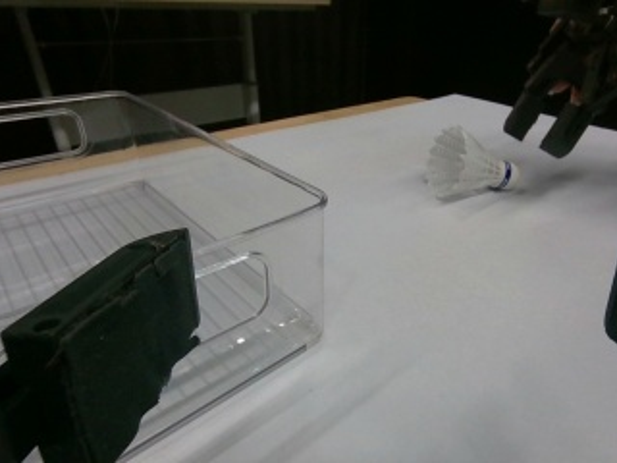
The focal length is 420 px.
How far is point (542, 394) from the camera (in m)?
0.190
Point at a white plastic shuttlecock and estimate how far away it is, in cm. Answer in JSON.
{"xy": [469, 168], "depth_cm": 35.0}
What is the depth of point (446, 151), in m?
0.364
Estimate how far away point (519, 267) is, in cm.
27.8
